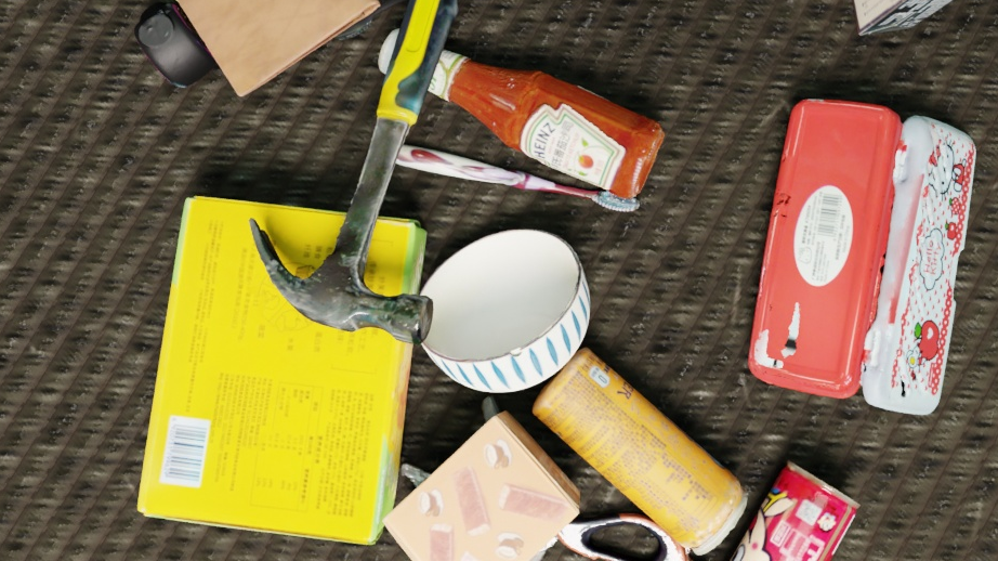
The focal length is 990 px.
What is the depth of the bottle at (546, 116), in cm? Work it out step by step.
Endpoints: (434, 71), (652, 164)
Actual span ≈ 16.6 cm
Apparent span = √((652 - 434)² + (164 - 71)²) = 237 px
Depth = focal length × actual span / apparent span = 990 × 16.6 / 237 = 69.3 cm
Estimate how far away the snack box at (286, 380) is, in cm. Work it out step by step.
Endpoints: (306, 207), (262, 532)
Actual span ≈ 22.1 cm
Apparent span = √((306 - 262)² + (532 - 207)²) = 328 px
Depth = focal length × actual span / apparent span = 990 × 22.1 / 328 = 66.7 cm
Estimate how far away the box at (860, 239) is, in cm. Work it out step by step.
Endpoints: (888, 107), (838, 399)
Actual span ≈ 20.2 cm
Apparent span = √((888 - 838)² + (399 - 107)²) = 296 px
Depth = focal length × actual span / apparent span = 990 × 20.2 / 296 = 67.6 cm
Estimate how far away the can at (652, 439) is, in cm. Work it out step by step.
Endpoints: (555, 376), (732, 530)
Actual span ≈ 15.7 cm
Apparent span = √((732 - 555)² + (530 - 376)²) = 235 px
Depth = focal length × actual span / apparent span = 990 × 15.7 / 235 = 66.1 cm
